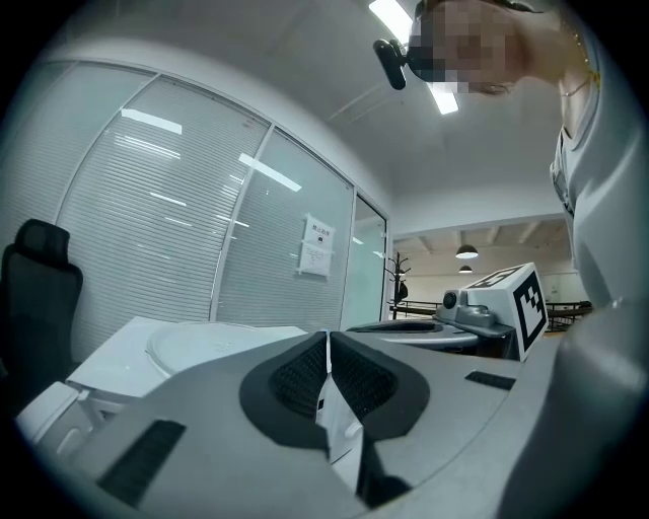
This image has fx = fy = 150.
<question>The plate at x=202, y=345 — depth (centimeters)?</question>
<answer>21</answer>
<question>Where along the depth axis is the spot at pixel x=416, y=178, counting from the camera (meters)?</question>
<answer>2.18</answer>
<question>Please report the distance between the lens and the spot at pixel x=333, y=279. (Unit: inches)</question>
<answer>53</answer>
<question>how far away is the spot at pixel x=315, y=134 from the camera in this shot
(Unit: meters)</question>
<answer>1.30</answer>
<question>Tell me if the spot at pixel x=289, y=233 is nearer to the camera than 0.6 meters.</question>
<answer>no</answer>
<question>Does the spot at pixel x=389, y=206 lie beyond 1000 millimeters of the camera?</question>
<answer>yes</answer>
